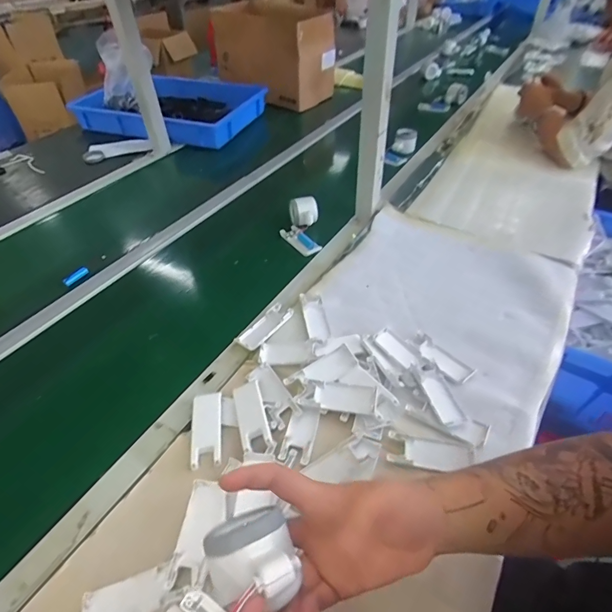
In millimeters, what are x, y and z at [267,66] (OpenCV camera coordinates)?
(-144, -905, 1477)

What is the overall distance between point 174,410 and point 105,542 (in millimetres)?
170

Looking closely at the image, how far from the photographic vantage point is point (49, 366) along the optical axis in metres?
0.65

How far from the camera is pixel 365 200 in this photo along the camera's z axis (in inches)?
34.11

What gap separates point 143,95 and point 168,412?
92.7 cm

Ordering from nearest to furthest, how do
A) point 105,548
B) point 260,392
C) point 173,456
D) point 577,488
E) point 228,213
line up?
point 577,488 < point 105,548 < point 173,456 < point 260,392 < point 228,213

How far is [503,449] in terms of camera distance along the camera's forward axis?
499mm

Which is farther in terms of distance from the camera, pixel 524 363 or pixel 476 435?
pixel 524 363

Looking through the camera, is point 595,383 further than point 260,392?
Yes

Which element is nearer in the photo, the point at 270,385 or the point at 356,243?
the point at 270,385

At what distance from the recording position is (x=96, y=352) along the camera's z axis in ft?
2.26

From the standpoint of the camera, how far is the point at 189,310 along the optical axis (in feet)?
2.49

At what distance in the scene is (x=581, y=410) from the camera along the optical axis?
724 mm

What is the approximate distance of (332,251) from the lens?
796mm

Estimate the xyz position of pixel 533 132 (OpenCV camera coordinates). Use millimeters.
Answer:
(695, -528, 1190)

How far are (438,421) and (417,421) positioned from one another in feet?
0.09

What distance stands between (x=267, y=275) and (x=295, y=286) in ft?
0.32

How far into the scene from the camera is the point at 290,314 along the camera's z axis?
0.66 metres

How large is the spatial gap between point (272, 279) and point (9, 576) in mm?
565

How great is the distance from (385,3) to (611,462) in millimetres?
675

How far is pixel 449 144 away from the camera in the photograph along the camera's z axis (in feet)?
3.85

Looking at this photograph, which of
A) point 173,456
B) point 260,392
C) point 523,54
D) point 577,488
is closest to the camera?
point 577,488

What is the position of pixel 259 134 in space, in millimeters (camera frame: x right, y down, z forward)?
(-160, -583, 1330)
